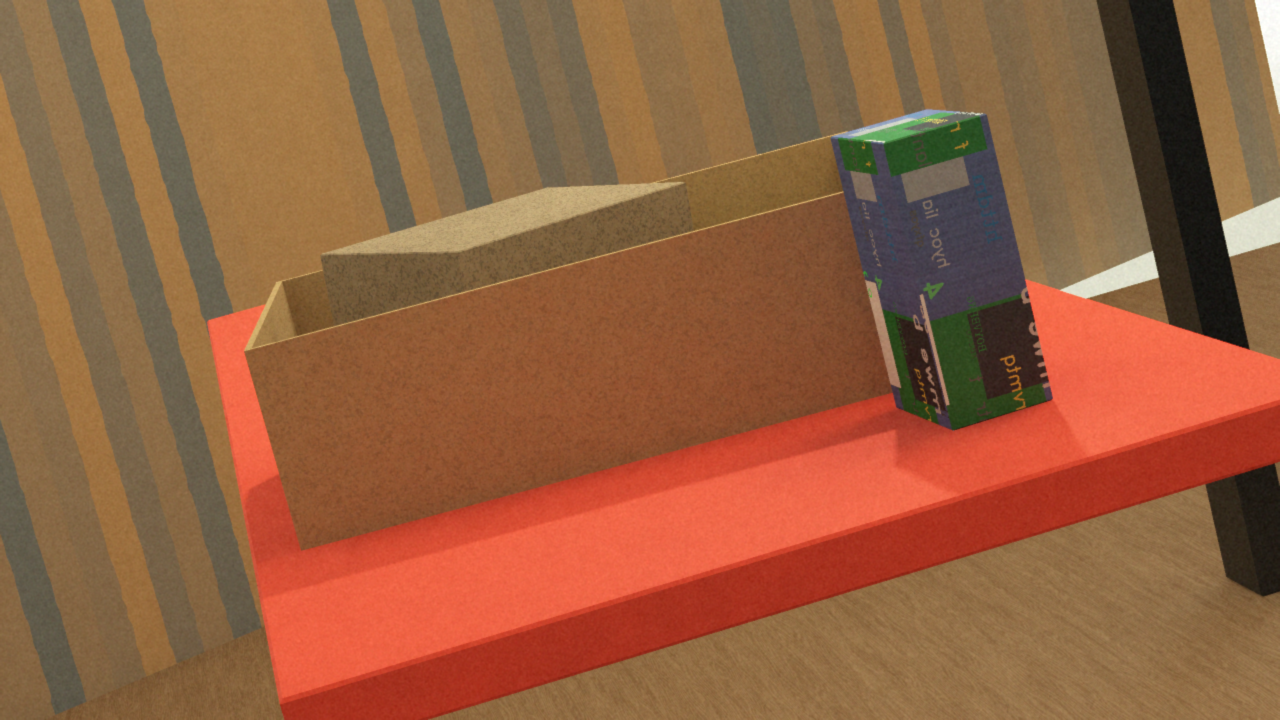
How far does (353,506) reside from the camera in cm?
154.5

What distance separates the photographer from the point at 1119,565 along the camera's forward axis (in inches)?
164.67

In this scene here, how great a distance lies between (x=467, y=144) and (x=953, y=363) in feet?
13.57

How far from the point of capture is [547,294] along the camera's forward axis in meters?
1.53

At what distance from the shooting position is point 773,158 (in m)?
1.83

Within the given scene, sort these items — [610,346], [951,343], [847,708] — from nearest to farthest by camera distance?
[951,343]
[610,346]
[847,708]

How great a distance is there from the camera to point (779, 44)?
598.8cm

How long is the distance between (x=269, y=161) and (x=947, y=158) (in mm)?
3936

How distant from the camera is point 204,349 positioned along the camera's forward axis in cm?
514.7

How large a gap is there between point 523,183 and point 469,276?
401.8cm

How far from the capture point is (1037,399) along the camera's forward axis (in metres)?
1.43

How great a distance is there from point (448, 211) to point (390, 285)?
3.87m

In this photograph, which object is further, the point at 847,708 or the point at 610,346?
the point at 847,708

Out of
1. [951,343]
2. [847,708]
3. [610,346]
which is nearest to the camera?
[951,343]

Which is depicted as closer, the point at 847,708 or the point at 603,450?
the point at 603,450

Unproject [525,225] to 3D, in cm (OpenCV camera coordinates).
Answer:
(-6.9, -8.1, 163.1)

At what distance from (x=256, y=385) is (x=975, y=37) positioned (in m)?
4.97

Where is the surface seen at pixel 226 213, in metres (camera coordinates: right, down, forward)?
(-0.794, -0.281, 5.177)

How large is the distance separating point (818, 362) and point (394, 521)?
0.26 m

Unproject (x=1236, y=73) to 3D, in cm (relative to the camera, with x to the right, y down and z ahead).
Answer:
(152.0, -73.0, 687.3)

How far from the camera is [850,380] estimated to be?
155.4cm

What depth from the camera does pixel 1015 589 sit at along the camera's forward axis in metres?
4.20
